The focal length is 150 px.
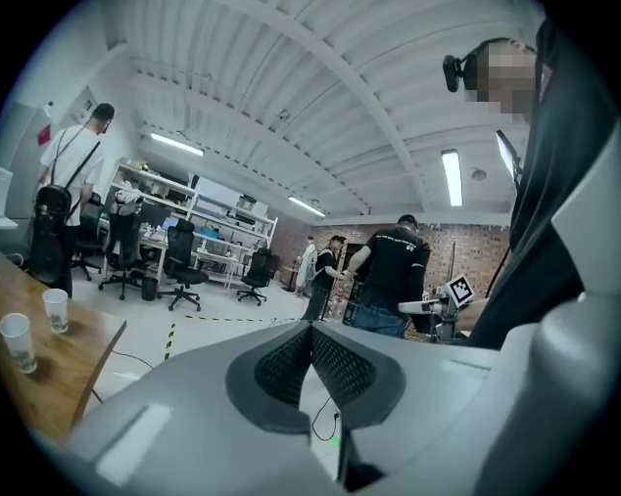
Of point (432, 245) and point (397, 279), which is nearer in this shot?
point (397, 279)

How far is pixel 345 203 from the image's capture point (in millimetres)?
3842

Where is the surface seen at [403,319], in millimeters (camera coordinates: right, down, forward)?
(589, 455, 799)

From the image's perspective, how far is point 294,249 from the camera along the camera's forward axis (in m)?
5.608

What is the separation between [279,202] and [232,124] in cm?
263.2

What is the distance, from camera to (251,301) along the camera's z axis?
2.699 m

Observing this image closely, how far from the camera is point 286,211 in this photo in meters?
4.429

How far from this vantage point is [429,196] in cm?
232.2

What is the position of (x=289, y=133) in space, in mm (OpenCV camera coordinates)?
(-317, -1765, 1918)

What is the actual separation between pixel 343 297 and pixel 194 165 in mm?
4829

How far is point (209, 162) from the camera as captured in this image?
2.798 meters

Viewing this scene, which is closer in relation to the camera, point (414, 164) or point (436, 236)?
point (414, 164)

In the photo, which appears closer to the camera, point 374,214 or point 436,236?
point 436,236

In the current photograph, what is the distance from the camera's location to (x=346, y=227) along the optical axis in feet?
13.510

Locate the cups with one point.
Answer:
[15,339]

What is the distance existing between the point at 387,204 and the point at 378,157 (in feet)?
5.178

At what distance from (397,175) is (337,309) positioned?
289.8 cm

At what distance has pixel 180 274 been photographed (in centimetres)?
145.0
